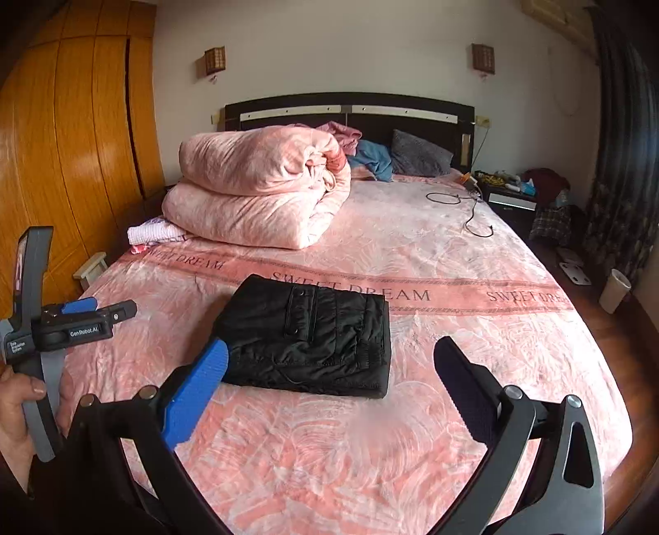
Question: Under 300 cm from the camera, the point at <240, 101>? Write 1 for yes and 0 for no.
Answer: 1

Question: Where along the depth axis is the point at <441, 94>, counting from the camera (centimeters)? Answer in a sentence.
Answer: The point at <441, 94> has a depth from the camera of 140.7 cm.

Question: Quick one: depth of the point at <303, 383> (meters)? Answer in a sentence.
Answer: The distance from the camera to the point at <303, 383> is 0.374 m.

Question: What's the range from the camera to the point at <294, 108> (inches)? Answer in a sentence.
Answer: Measured from the camera, the point at <294, 108> is 63.5 in away.

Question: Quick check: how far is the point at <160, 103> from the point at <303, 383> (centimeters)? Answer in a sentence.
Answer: The distance separating the point at <160, 103> and the point at <303, 383> is roughly 274.4 cm.

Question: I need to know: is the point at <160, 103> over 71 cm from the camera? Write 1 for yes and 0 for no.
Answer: 1

